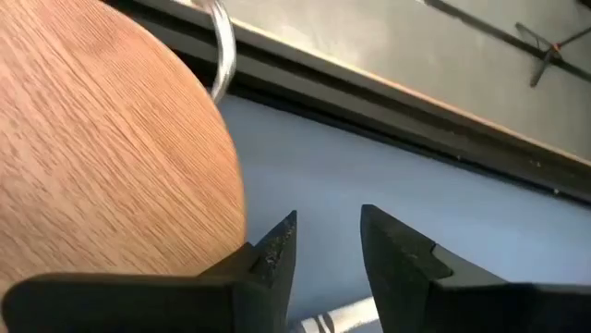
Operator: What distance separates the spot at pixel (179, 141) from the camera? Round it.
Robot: That's 3 inches.
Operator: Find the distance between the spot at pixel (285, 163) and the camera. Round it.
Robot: It's about 5 inches away.
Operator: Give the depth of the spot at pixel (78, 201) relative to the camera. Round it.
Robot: I'd estimate 3 inches.
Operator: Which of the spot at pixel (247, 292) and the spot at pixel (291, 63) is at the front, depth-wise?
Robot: It looks like the spot at pixel (247, 292) is nearer.
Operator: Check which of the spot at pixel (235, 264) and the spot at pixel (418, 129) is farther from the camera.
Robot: It's the spot at pixel (418, 129).
